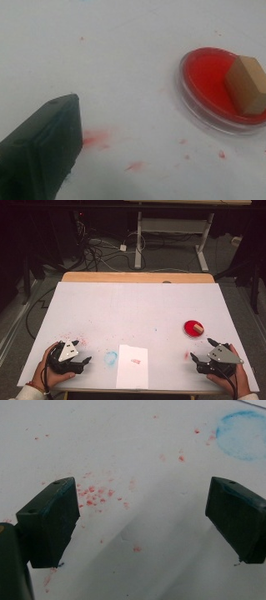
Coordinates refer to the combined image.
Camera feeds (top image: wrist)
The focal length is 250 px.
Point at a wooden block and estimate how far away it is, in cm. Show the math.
Position in the image: (249, 85)
Edges: (233, 62), (264, 111)
Apparent size = √((264 - 233)² + (111 - 62)²) = 58 px
True size ≈ 3.9 cm
Depth = focal length · true size / apparent size = 250 · 3.9 / 58 = 16.8 cm
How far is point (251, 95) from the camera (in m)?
0.15
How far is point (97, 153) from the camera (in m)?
0.13
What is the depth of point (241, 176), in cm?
15.4
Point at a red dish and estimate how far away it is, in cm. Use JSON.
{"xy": [211, 76], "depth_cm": 18.5}
